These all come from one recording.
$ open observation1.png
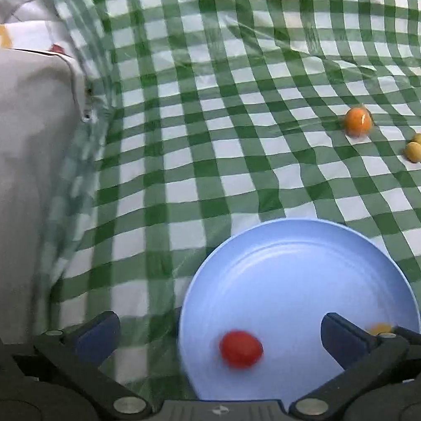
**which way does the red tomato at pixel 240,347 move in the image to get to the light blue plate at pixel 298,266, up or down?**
up

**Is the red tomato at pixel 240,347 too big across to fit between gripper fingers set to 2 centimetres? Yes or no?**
Yes

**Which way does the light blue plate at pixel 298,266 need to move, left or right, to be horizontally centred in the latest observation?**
left

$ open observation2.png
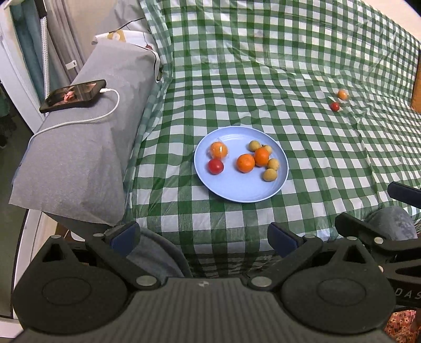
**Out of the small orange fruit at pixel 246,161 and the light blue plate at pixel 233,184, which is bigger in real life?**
light blue plate

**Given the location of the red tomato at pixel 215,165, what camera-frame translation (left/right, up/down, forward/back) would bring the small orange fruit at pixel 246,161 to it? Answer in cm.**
left: 6.1, down: 1.0 and forward: 0.1

